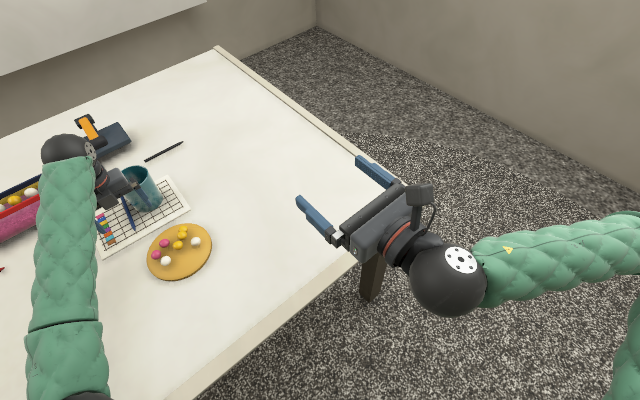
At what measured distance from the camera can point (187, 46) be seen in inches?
97.82

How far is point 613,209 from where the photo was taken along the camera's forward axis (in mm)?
1744

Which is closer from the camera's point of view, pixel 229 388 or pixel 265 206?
pixel 265 206

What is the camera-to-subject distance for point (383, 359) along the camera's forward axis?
4.468 feet

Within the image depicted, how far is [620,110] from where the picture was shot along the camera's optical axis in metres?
1.655

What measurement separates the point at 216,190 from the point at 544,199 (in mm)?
1763

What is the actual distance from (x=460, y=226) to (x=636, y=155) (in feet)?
3.249

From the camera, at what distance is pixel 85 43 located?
1882 millimetres

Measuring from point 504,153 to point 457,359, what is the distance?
1.306m

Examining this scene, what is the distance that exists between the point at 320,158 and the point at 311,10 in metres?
2.541

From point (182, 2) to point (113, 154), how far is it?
4.847ft

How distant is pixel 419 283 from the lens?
37.7 cm

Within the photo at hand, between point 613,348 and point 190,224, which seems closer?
point 190,224

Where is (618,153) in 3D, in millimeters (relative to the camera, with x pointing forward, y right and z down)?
(1766, 1624, -253)

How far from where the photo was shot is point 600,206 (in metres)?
1.759

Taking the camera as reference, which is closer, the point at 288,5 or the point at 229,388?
the point at 229,388

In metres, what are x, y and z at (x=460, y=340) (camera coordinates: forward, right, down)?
(1.391, 0.602, 0.602)

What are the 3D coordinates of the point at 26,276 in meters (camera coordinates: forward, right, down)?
(0.852, -0.770, 0.201)

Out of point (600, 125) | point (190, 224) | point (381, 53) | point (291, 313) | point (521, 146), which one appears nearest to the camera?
point (291, 313)

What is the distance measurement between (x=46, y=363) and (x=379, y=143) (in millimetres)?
1947

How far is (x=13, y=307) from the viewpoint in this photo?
802 millimetres

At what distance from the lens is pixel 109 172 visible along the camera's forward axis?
2.437ft

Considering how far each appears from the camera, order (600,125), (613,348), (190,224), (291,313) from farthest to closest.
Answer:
1. (600,125)
2. (613,348)
3. (190,224)
4. (291,313)
